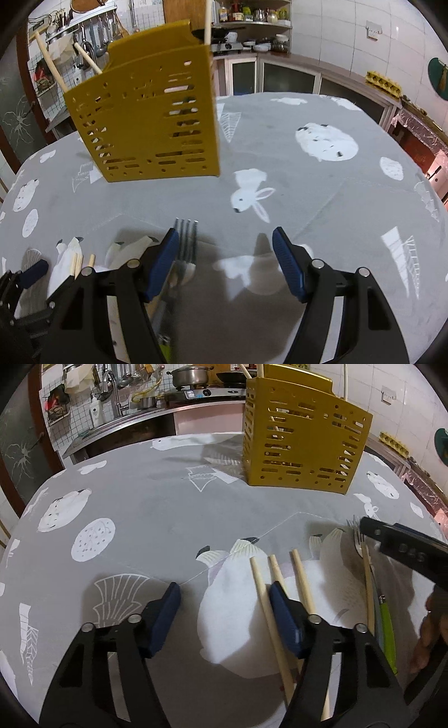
camera distance the spot at (328, 507) minus the metal fork @ (360, 543) = 3.5 cm.
range to the yellow slotted utensil holder @ (303, 445) = 15.6 cm.
measured depth of the spot at (227, 672) = 8.5 cm.
the spot at (339, 459) vs the spot at (345, 570) closest = The spot at (345, 570).
farther from camera (the spot at (164, 458) vs the spot at (189, 687)) = The spot at (164, 458).
